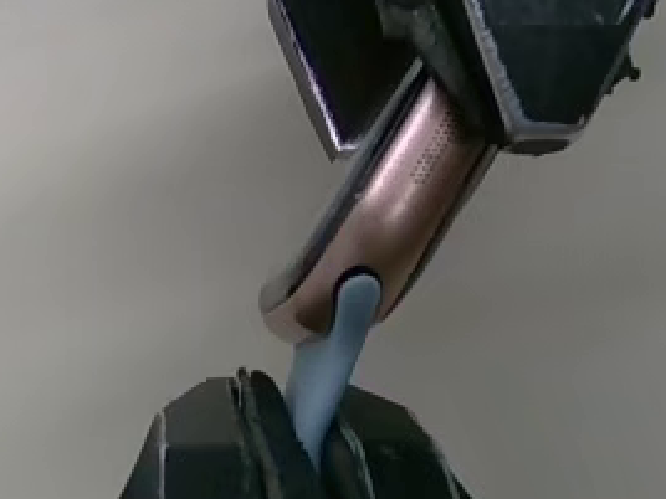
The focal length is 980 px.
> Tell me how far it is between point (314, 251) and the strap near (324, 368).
1.0 cm or so.
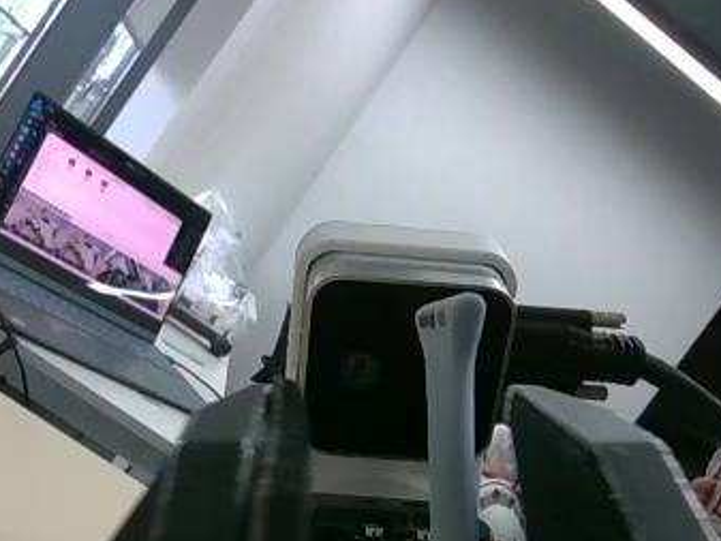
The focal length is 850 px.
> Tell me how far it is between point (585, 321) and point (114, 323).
125.5 cm or so.
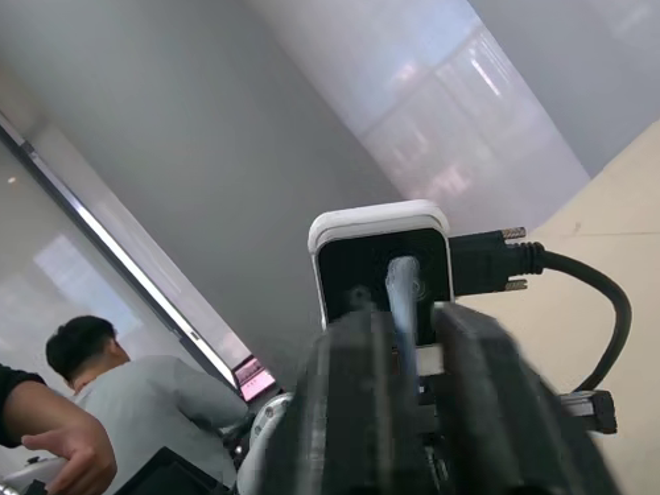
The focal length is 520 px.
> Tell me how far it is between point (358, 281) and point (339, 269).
0.7 cm or so.
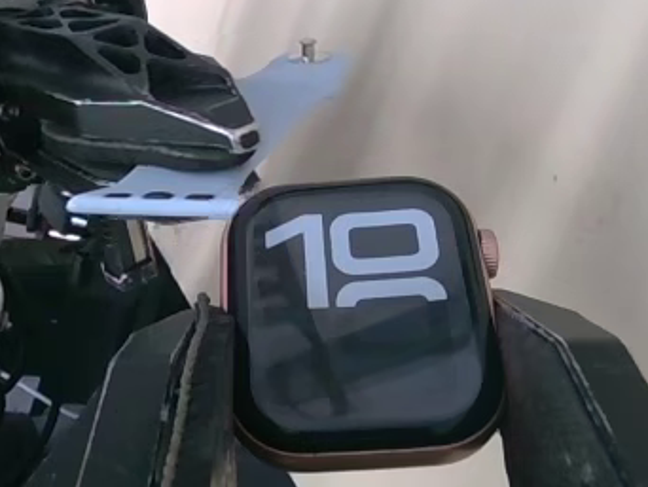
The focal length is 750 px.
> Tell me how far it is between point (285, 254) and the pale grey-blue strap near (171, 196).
2.8 cm or so.
